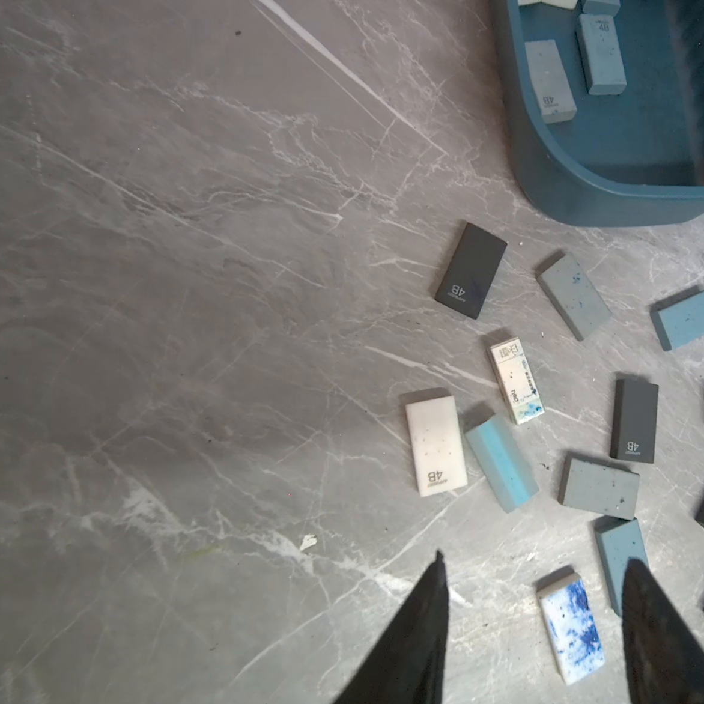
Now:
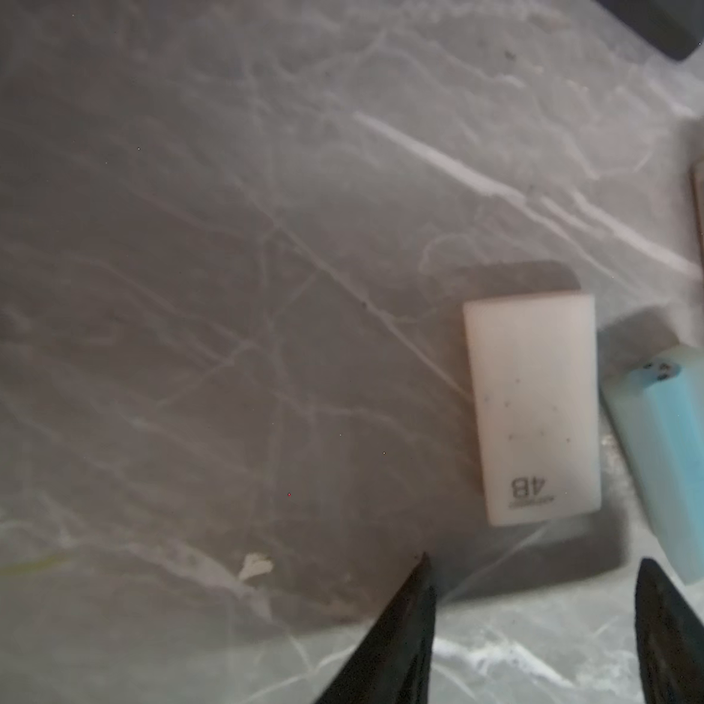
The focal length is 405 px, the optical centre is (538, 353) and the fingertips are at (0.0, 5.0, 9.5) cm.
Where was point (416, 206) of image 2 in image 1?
[386, 373]
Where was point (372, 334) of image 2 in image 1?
[369, 423]
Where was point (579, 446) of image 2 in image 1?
[455, 456]
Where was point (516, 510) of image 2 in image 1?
[431, 487]
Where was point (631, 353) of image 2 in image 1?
[476, 420]
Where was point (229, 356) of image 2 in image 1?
[310, 438]
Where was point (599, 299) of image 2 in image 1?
[457, 398]
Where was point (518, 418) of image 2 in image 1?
[428, 445]
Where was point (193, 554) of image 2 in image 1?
[279, 537]
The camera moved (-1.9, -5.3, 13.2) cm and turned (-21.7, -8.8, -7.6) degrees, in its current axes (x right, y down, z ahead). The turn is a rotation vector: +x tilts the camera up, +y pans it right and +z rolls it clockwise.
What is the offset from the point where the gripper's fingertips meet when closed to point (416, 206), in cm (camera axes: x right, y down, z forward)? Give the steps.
Same point in image 1: (386, 373)
Lens distortion: small
Without the rotation = (386, 373) rotated by (21.7, 8.8, 7.6) degrees = (456, 200)
Disparity in x = 456 - 416 = 40 px
Pixels from centre = 456 - 538 = -82 px
Depth = (focal length · move right - pixels from centre · move ahead) / disparity = (405 · (-1.9) - (-82) · 13.2) / 40 = (-769.5 - (-1082.4)) / 40 = 312.9 / 40 = 7.8 cm
Right of the camera ≈ -2.3 cm
Down from the camera ≈ -2.6 cm
From the fingertips = (right, down, depth) - fingertips = (-2.3, -2.6, 7.8) - (0.0, 5.0, 9.5) = (-2.3, -7.6, -1.7) cm
Would the fingertips close on that exact spot? no
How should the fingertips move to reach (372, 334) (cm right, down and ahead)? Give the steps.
Same point in image 1: (369, 423)
Lens distortion: small, but non-square pixels can throw off triangulation
Estimated depth ≈ 8.1 cm
Right of the camera = (x - centre x) · depth / focal length = (372 - 538) · 8.1 / 405 = -3.3 cm
Down from the camera = (y - centre y) · depth / focal length = (334 - 353) · 8.1 / 405 = -0.4 cm
From the fingertips = (right, down, depth) - fingertips = (-3.3, -0.4, 8.1) - (0.0, 5.0, 9.5) = (-3.3, -5.4, -1.4) cm
Would the fingertips close on that exact spot? no
